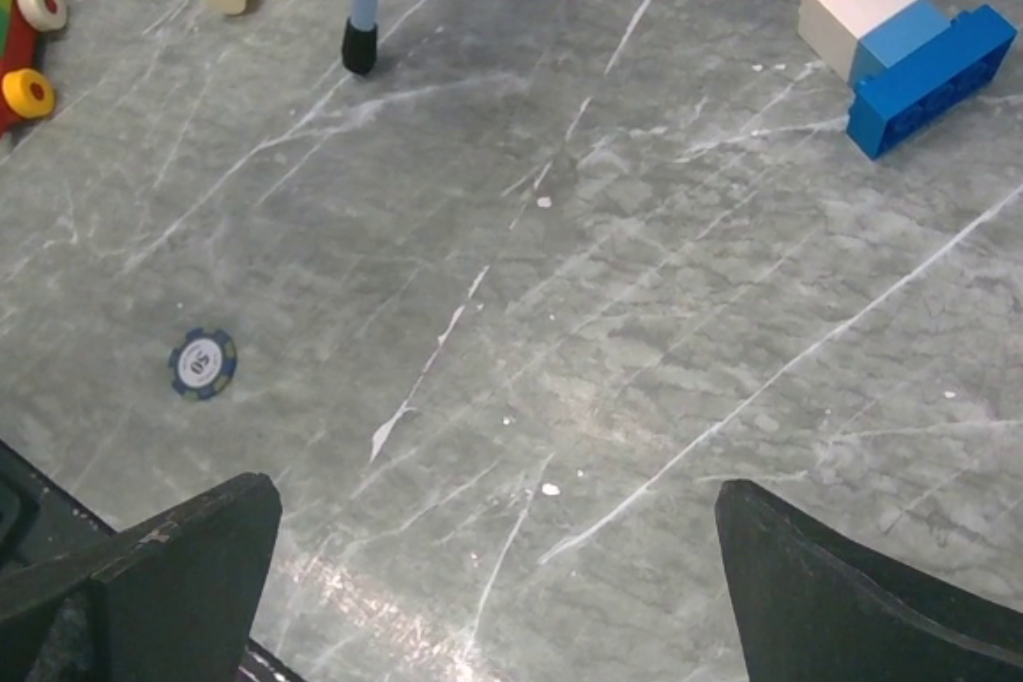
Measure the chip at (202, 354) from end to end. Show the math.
True size ≈ 3.9 cm
Edges: (202, 329), (202, 400)
Size in pixels = 400 - 329 = 71 px
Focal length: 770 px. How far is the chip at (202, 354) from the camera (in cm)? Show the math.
Distance = focal length * true size / size in pixels = 770 * 3.9 / 71 = 42.3 cm
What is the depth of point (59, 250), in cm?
45.4
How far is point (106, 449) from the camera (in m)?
0.41
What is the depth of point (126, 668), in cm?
9.5
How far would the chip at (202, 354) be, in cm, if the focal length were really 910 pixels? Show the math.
Distance = focal length * true size / size in pixels = 910 * 3.9 / 71 = 50.0 cm
